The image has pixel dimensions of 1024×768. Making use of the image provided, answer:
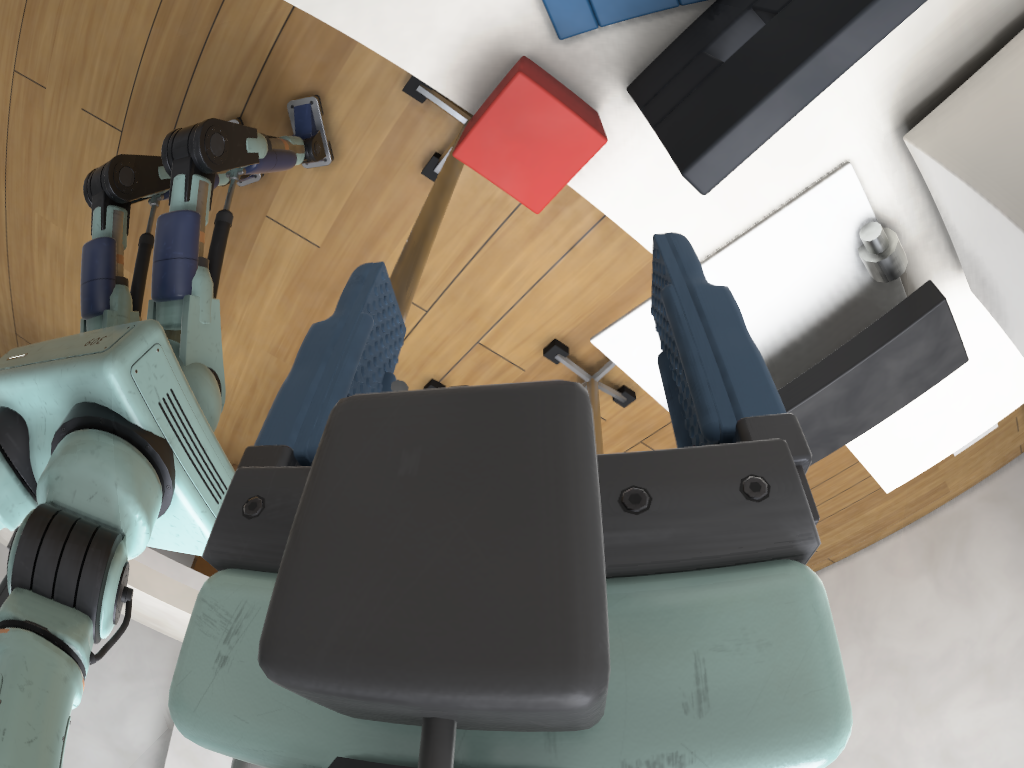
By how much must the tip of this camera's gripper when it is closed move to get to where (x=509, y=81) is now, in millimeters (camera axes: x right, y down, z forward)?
(-4, -119, 68)

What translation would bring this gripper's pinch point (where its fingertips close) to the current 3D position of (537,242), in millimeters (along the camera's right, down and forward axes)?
(55, -290, 969)

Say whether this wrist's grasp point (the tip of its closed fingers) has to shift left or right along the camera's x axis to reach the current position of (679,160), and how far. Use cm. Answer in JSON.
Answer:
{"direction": "right", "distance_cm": 6.0}

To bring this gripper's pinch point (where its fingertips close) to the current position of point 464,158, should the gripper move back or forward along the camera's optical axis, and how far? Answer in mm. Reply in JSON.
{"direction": "forward", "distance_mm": 99}

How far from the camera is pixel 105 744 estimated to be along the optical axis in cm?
140.4

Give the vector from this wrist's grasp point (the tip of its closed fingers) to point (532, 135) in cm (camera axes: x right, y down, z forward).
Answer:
(0.8, -9.8, 8.7)

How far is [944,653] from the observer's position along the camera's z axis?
1513mm

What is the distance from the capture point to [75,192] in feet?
3.297

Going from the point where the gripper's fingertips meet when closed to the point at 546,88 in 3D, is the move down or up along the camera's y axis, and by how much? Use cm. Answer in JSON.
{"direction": "up", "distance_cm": 11.8}

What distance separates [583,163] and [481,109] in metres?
0.069

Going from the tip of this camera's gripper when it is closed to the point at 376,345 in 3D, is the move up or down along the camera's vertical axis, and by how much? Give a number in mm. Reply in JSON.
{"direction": "down", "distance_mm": 20}

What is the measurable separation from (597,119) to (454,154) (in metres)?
0.085

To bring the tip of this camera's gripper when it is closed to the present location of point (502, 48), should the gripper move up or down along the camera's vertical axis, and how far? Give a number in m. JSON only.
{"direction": "up", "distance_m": 0.168}

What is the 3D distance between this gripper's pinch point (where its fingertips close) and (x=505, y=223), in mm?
994

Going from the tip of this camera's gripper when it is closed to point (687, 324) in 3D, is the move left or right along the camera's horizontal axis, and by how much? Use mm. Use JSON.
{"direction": "right", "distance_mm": 37}

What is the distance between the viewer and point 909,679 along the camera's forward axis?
1593 millimetres

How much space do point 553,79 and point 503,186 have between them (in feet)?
0.249

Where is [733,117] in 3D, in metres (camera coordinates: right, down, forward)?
(0.078, -0.094, 0.151)

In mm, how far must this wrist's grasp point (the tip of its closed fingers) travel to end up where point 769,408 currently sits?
89

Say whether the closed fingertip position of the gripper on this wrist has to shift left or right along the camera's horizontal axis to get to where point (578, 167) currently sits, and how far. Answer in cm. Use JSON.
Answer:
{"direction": "right", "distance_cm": 3.3}
